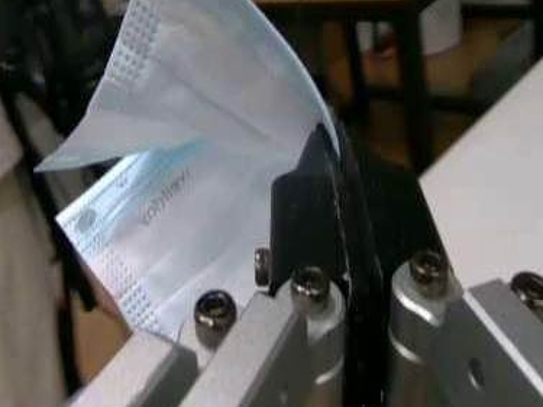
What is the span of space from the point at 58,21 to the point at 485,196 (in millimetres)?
3218

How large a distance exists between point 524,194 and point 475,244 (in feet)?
0.21

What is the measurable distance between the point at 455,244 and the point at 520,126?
0.15m

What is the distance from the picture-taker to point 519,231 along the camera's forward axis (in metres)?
0.36

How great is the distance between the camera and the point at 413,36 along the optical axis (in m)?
1.08

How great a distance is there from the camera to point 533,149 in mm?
424

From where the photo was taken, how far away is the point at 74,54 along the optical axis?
298.2 centimetres

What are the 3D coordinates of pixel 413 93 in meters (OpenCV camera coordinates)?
(0.353, -0.206, 1.136)

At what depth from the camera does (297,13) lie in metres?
1.34

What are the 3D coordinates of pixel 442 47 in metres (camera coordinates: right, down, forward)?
(0.986, -0.677, 2.614)

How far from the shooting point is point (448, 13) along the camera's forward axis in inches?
99.99

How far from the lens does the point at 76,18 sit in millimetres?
3112

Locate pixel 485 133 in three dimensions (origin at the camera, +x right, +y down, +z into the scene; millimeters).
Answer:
(218, -53, 465)

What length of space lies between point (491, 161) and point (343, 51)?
205.4cm

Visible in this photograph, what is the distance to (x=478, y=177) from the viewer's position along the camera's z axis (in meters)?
0.42

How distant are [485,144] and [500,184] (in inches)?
2.29

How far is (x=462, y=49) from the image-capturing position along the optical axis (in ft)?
8.35
